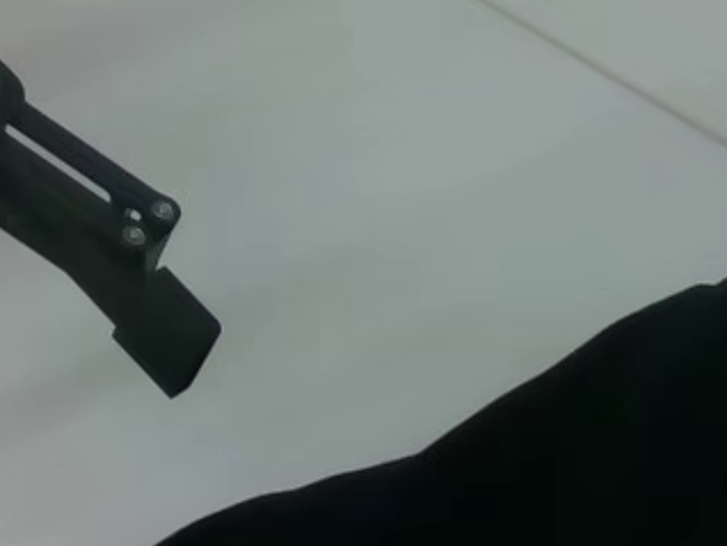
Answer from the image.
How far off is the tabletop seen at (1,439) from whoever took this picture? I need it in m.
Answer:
It's roughly 0.453 m from the lens.
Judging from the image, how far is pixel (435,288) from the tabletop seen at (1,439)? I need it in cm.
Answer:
Close to 15.5 cm.
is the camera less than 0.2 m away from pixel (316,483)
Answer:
no
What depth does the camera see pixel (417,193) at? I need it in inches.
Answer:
Maybe 21.0 in.
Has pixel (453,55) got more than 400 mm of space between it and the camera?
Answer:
yes
